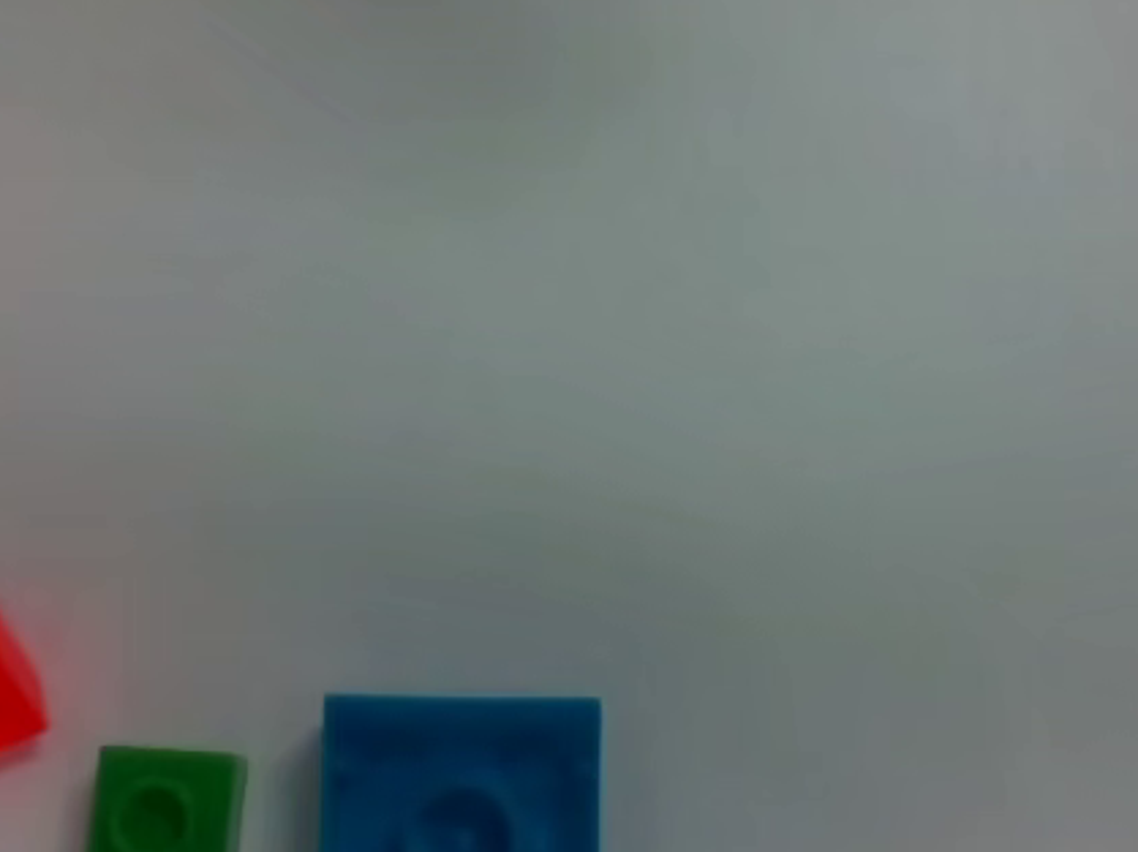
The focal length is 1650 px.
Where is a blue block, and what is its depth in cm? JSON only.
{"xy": [461, 820], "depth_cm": 18.8}
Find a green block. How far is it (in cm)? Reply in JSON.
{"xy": [164, 839], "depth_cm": 18.6}
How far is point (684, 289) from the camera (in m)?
0.211
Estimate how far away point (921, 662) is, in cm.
20.2
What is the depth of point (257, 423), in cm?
20.6
